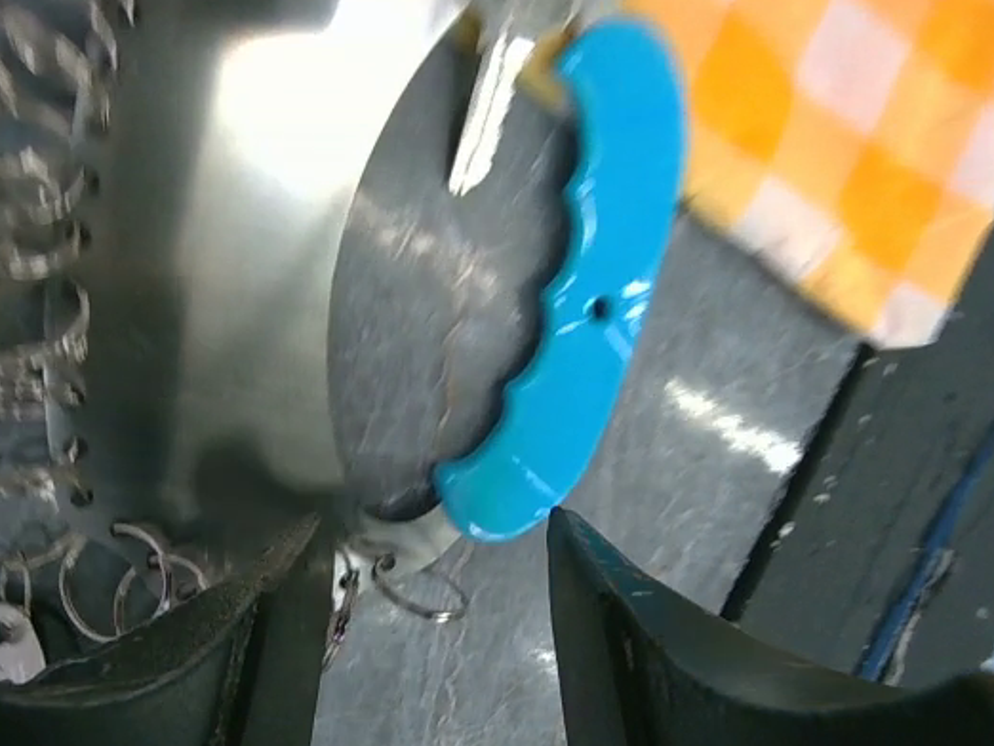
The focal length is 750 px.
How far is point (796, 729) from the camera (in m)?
0.045
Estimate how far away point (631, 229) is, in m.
0.167
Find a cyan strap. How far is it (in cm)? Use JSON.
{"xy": [577, 295], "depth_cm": 16.8}
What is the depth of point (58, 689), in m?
0.063
